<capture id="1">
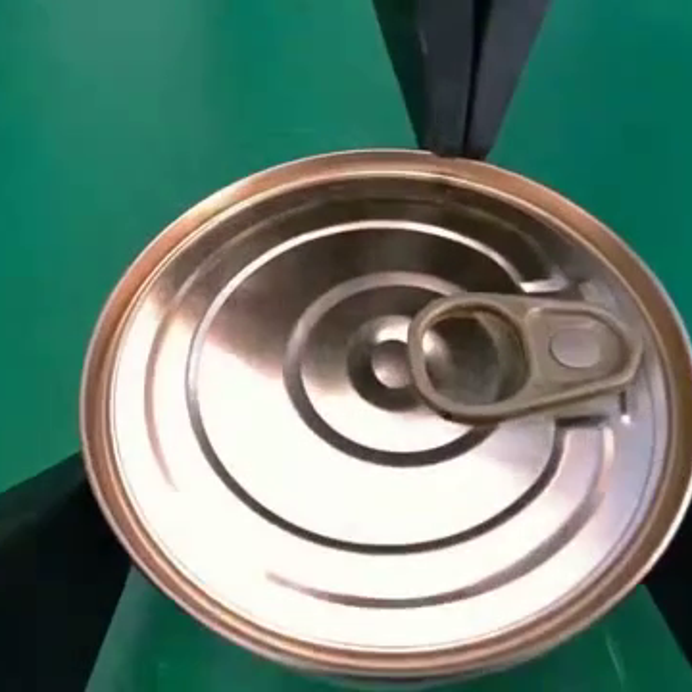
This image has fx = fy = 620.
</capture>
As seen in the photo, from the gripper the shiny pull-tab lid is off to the right.
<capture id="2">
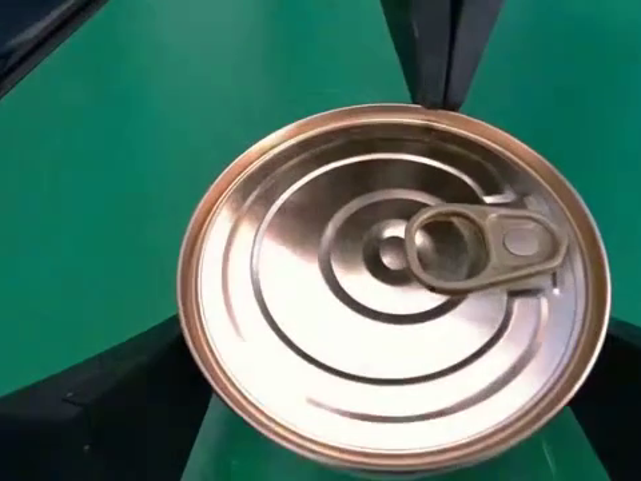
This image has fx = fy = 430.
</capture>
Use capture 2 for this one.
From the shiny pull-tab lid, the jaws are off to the left as seen in the photo.
